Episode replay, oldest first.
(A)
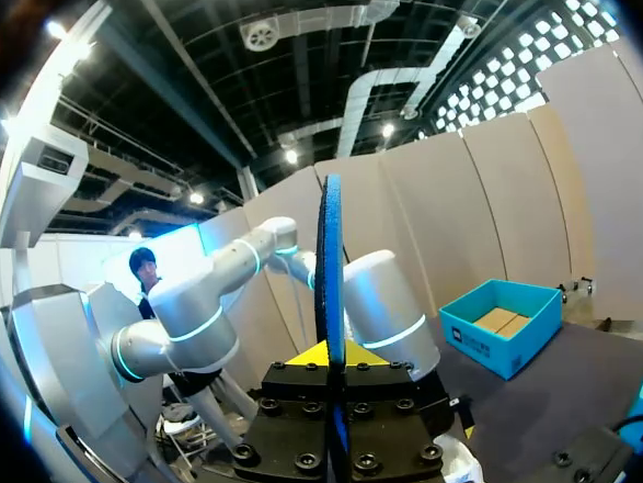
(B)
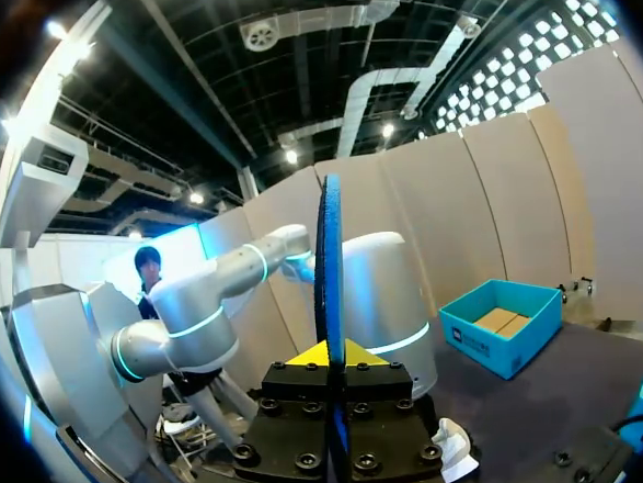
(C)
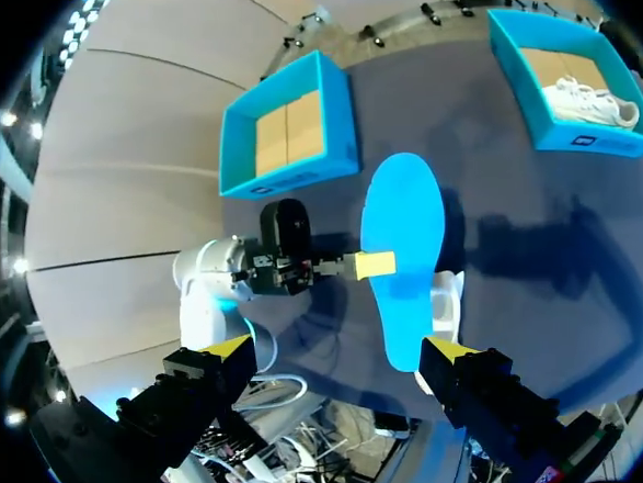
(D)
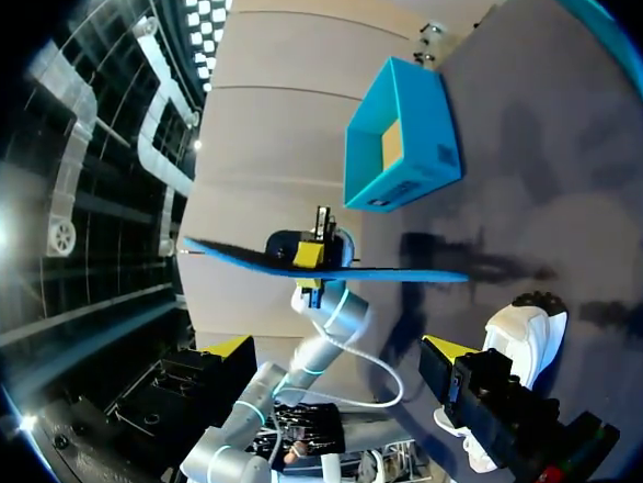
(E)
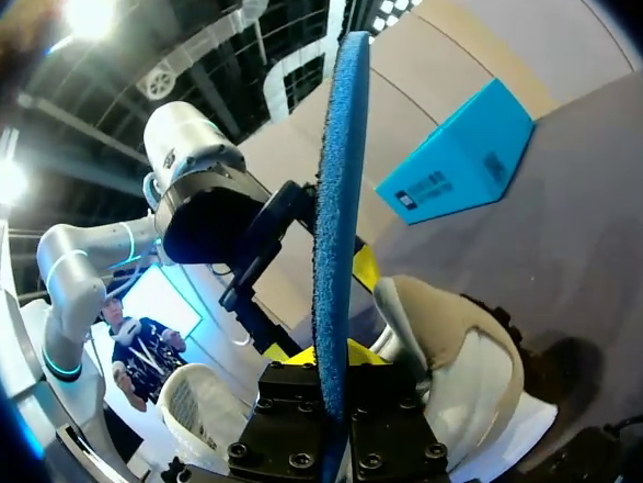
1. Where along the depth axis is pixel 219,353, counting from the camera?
Around 1.60 meters.
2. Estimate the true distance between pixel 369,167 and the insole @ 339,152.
I get 1.84 meters.
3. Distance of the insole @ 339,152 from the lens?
The insole @ 339,152 sits about 0.06 meters away.
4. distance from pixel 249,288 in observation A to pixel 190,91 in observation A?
Around 3.95 meters, point to point.
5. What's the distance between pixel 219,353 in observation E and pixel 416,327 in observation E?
1.97 meters or so.
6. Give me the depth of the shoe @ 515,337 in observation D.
Looks like 0.15 meters.
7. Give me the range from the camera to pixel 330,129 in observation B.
I'd estimate 5.67 meters.
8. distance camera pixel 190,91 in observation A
It's 3.17 meters away.
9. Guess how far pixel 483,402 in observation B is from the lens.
Depth: 0.36 meters.
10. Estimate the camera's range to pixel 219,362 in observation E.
The camera is 1.58 meters from pixel 219,362 in observation E.
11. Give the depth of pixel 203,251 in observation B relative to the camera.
It's roughly 1.79 meters from the lens.
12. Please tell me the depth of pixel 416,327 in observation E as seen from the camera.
It's about 0.07 meters away.
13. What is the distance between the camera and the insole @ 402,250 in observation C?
0.22 meters or so.
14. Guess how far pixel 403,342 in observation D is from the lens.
Roughly 0.55 meters.
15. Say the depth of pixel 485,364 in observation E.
Roughly 0.06 meters.
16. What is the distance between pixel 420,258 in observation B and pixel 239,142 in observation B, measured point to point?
It comes to 5.56 meters.
